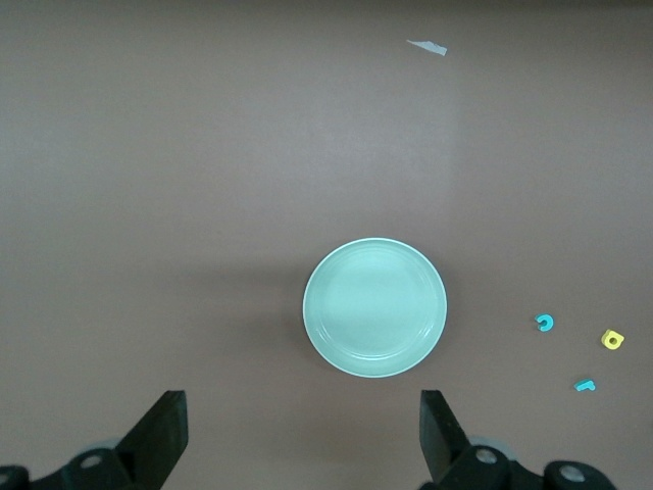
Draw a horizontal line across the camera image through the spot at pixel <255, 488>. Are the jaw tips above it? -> Yes.
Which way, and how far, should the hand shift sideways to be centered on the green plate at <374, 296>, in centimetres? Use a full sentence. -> Taken left-right from the claw, the green plate at <374, 296> is located 7.3 centimetres to the right.
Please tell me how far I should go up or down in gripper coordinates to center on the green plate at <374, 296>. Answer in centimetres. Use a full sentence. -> The TCP, moving up or down in the gripper's frame to center on the green plate at <374, 296>, needs to go 3.9 centimetres down.
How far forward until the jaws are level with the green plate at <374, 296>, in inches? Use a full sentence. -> Counting only the direction the gripper points, the green plate at <374, 296> is ahead of the jaw tips by 15.5 inches.
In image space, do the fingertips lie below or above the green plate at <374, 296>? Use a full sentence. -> The fingertips appear below the green plate at <374, 296> in the image.
